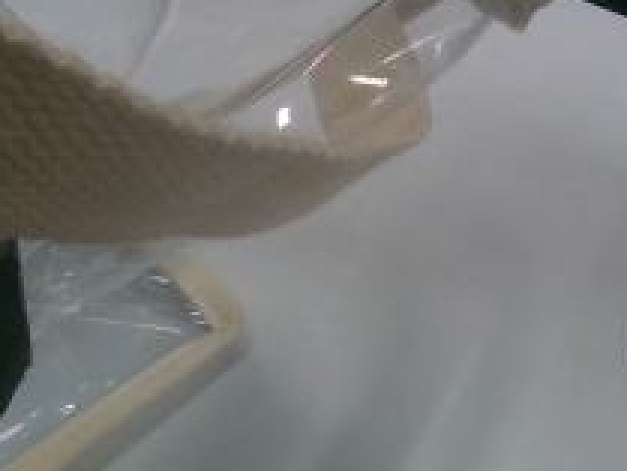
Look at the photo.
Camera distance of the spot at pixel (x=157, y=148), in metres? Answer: 0.06 metres or so.
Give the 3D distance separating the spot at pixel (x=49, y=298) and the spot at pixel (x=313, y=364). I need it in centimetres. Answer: Just about 8 centimetres.
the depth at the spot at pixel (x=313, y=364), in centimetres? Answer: The spot at pixel (x=313, y=364) sits about 20 centimetres away.
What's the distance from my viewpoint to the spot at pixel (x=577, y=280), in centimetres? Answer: I'd estimate 26 centimetres.
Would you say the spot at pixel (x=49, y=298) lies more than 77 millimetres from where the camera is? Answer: yes
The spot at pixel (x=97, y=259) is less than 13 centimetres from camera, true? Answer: no
